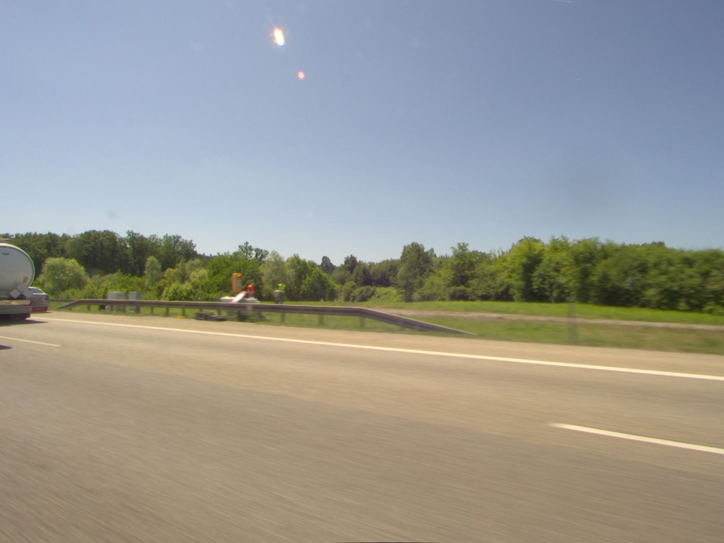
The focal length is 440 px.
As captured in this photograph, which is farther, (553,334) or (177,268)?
(177,268)

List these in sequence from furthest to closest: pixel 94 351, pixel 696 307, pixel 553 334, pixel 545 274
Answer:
pixel 545 274, pixel 696 307, pixel 553 334, pixel 94 351

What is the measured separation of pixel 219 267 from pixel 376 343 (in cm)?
6989

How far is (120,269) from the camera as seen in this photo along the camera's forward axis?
79896 millimetres

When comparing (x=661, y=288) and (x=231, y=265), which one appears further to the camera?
(x=231, y=265)

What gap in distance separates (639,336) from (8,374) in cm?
1492

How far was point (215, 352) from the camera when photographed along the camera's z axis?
32.9 ft

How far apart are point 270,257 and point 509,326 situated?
65.0 m

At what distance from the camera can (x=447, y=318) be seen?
64.5ft

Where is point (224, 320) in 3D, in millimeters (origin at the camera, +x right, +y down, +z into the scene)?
(-5873, 2012, 19367)

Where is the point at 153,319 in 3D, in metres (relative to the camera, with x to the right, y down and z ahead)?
(-8.78, 1.97, 19.27)

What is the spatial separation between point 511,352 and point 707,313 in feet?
68.5

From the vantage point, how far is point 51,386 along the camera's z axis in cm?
665

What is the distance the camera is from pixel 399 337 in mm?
12736

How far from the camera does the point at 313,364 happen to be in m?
8.41

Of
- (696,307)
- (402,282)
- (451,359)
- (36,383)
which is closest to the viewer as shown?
(36,383)

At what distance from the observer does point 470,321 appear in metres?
18.2

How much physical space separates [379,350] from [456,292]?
119 feet

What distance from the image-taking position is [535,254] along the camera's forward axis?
1538 inches

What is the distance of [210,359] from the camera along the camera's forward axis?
29.9 feet

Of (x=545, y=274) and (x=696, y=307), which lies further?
(x=545, y=274)

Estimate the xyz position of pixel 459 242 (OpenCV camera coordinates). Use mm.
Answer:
(10381, -2955, 46799)

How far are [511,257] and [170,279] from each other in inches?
2087
